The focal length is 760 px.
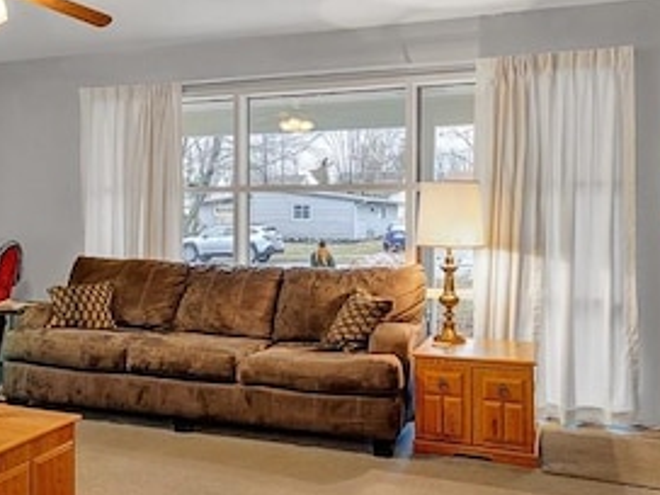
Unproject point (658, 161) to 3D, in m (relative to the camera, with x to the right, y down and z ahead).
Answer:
(1.90, -0.51, 4.69)

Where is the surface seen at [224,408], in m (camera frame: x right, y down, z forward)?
(-0.61, 0.90, 4.25)

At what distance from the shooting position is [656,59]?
15.3 ft

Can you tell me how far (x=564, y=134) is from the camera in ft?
15.6

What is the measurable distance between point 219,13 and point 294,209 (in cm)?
150

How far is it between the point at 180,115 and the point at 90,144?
77 centimetres

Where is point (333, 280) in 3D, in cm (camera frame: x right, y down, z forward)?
(0, 20, 480)

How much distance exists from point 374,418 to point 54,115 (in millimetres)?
3631

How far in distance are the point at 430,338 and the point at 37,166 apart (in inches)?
133

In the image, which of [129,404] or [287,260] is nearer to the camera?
[129,404]

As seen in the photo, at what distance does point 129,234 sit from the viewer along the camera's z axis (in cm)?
560

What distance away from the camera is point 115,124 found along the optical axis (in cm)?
562

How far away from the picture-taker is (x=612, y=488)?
11.9ft

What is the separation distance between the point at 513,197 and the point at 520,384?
136cm

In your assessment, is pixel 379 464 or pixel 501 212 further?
pixel 501 212

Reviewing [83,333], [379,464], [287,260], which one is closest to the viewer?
[379,464]

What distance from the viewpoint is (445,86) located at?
16.9ft

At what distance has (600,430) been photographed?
182 inches

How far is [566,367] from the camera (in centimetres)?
474

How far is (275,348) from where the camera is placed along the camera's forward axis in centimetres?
449

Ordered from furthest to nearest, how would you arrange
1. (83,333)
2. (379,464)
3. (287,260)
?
(287,260)
(83,333)
(379,464)

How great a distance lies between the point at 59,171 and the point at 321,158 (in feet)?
7.03

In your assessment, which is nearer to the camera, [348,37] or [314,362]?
[314,362]
